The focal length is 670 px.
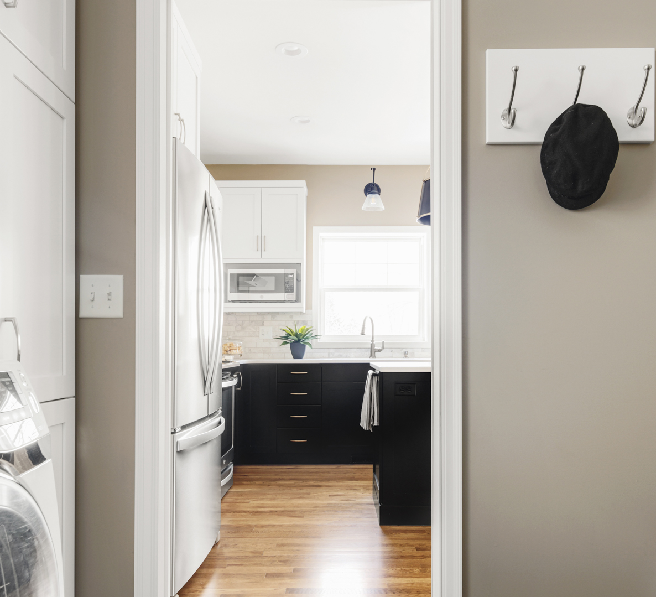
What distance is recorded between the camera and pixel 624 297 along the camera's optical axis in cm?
180

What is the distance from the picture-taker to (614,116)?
181cm

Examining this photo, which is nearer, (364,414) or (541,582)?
(541,582)

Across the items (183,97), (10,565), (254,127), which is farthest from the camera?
(254,127)

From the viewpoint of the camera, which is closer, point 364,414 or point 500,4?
point 500,4

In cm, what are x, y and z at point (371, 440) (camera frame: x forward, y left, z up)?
(531, -36, -115)

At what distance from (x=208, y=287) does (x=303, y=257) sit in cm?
311

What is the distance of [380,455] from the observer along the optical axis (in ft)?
11.8

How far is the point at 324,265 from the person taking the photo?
6.04 m

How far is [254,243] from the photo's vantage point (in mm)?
5869

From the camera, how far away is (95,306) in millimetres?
1869

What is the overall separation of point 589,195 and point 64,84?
1408mm

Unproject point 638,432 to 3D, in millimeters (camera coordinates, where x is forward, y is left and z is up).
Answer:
(1780, -858, -371)

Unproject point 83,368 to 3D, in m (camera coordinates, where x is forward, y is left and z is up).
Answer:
(1.87, 0.67, -0.20)

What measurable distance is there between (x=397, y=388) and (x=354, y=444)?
1.91 m

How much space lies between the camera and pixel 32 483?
3.69 feet

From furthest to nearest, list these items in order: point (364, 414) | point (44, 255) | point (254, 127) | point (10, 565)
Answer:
point (254, 127) > point (364, 414) > point (44, 255) > point (10, 565)

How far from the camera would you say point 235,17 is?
3381 millimetres

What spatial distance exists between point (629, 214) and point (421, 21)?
197 cm

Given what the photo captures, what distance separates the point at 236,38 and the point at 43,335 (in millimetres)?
2435

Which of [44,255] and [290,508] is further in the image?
[290,508]

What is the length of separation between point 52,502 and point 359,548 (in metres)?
2.26

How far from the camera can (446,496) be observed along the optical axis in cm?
179
